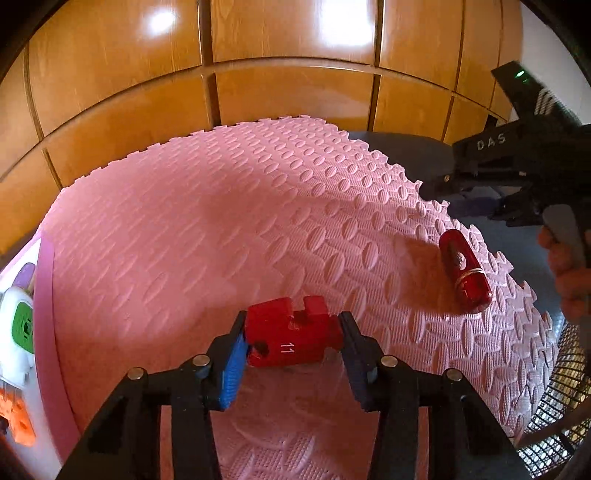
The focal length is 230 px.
[request] Shifting my gaze from the glossy red cylinder @ x=465, y=271 to the red puzzle-shaped block @ x=292, y=338 in this shot, do my eyes move left or right?
[reply] Left.
[request] In standard pixel coordinates, does the glossy red cylinder @ x=465, y=271 have a larger x-coordinate than the red puzzle-shaped block @ x=292, y=338?
[reply] Yes.
